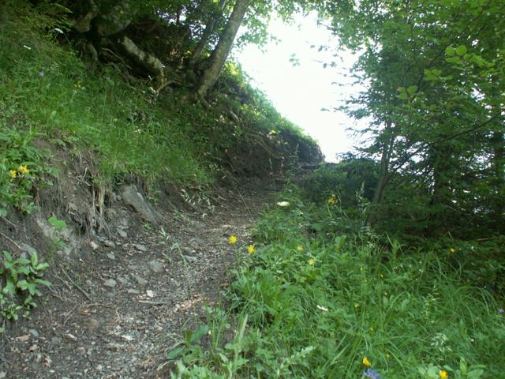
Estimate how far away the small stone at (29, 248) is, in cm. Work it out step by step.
Opposite edges: (19, 245), (37, 252)
Real size ~ 9.3 cm
Apparent size = sqrt((37 - 19)**2 + (252 - 245)**2) = 19 px
Focal length ~ 510 px
Distance = focal length * real size / apparent size = 510 * 9.3 / 19 = 249.6 cm
